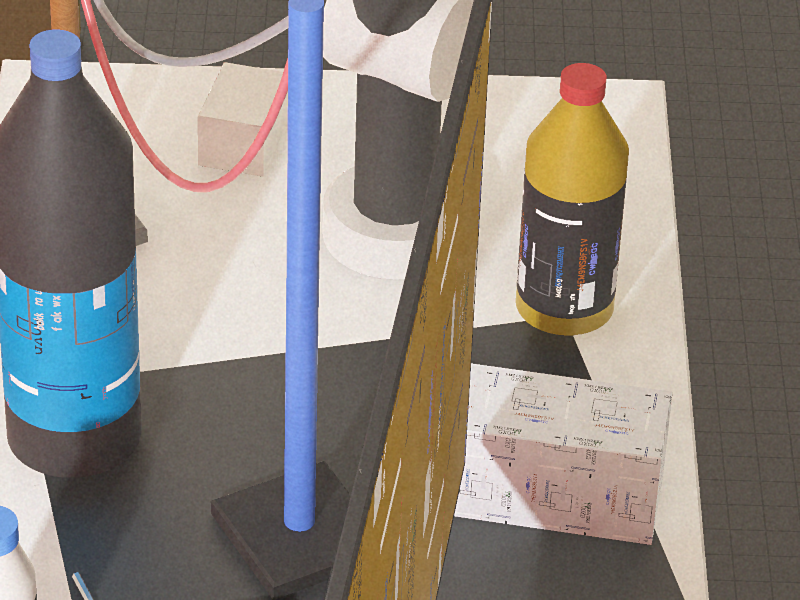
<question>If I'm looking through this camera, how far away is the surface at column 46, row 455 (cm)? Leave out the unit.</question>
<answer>203</answer>
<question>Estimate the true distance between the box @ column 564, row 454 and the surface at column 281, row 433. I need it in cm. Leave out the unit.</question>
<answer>21</answer>
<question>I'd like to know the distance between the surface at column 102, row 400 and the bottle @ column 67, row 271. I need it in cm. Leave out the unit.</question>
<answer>11</answer>
